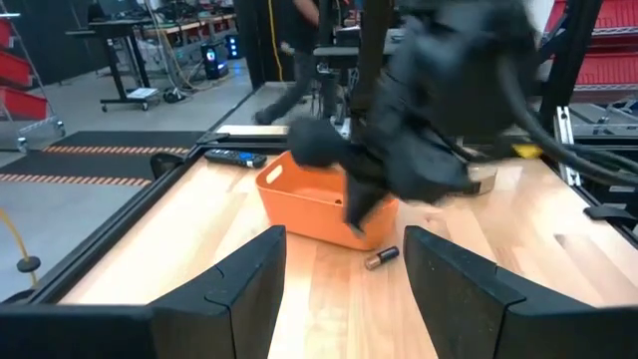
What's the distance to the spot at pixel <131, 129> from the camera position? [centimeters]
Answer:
The spot at pixel <131, 129> sits about 327.7 cm away.
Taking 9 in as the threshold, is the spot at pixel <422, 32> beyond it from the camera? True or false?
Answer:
false
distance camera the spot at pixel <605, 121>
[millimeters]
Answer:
Maybe 2705 mm.
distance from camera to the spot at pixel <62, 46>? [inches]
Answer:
Close to 152.1 in.
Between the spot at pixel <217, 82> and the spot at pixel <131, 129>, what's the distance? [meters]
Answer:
That's roughly 1.882 m.
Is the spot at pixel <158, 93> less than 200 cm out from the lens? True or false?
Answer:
false
